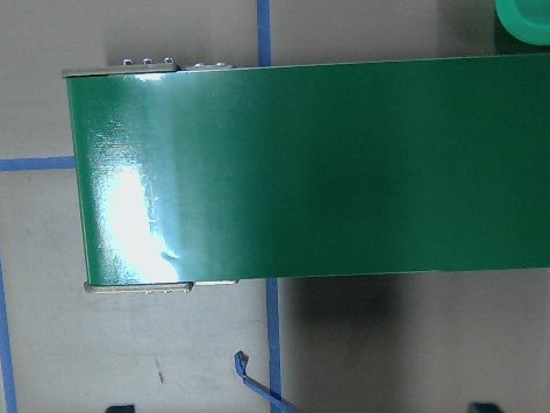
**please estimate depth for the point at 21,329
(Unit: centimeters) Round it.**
Approximately 47 centimeters.

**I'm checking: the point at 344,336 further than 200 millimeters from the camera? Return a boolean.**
True

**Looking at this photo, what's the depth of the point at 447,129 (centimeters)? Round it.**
Approximately 38 centimeters.

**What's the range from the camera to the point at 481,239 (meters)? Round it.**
Approximately 0.39 meters.

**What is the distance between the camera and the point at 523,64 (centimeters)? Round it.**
Approximately 37 centimeters.

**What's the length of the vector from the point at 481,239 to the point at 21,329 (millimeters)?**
Approximately 392 millimeters.

